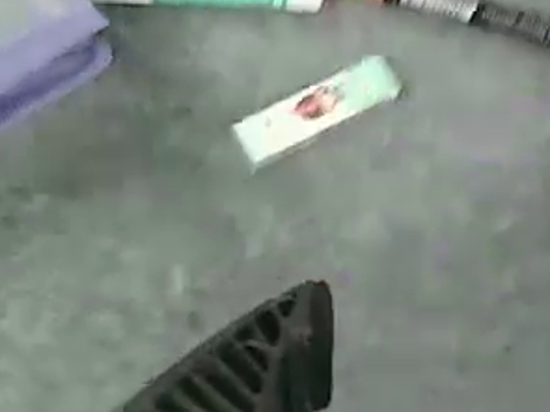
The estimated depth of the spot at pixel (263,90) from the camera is 31cm.
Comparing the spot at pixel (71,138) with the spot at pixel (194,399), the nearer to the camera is the spot at pixel (194,399).
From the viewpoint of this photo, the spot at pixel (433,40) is 32cm away.
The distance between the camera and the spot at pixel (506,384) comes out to 29cm.
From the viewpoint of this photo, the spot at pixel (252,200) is 30cm away.
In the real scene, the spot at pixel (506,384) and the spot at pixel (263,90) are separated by 14cm, point to point.
